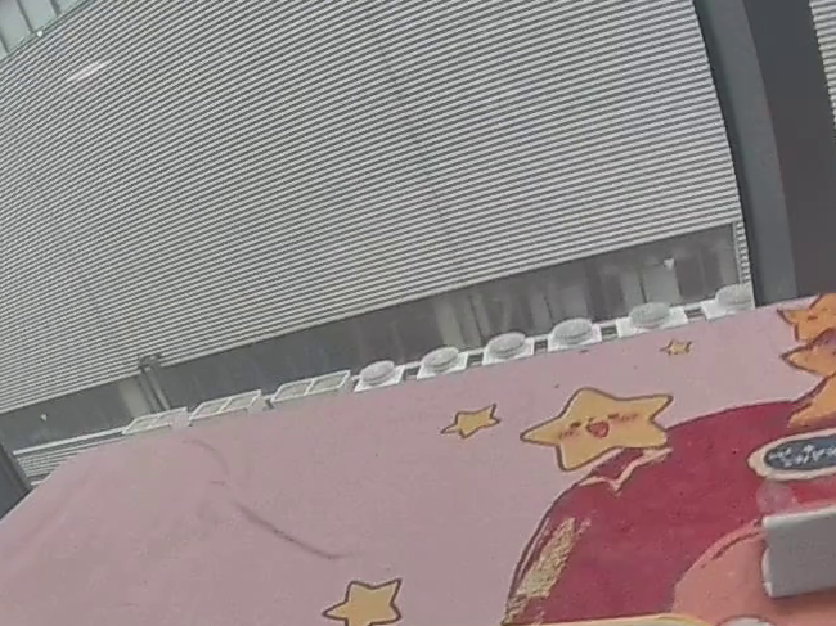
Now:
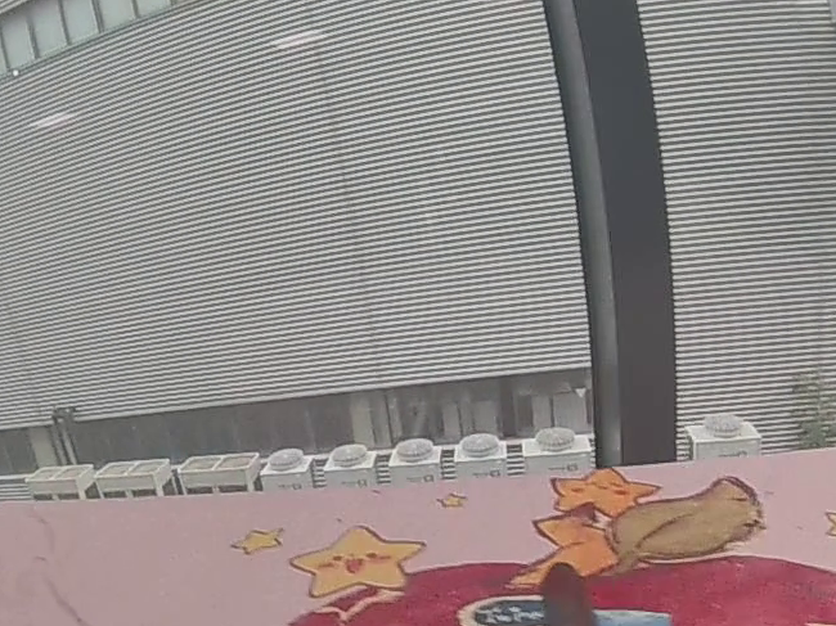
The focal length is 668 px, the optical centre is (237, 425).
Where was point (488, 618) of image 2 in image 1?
[783, 462]
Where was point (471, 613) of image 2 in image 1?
[762, 460]
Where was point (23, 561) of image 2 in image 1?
[199, 492]
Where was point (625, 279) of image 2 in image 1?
[780, 102]
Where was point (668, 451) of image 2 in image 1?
out of view
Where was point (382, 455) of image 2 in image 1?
[530, 337]
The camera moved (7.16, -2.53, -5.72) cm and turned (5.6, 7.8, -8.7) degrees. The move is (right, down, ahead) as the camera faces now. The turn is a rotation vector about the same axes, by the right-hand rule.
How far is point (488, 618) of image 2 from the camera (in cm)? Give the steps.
In image 1: (783, 462)
Lens distortion: too large to triangulate
Depth ≈ 33.3 cm
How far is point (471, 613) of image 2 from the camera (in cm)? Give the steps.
In image 1: (762, 460)
Lens distortion: too large to triangulate
Depth ≈ 34.2 cm
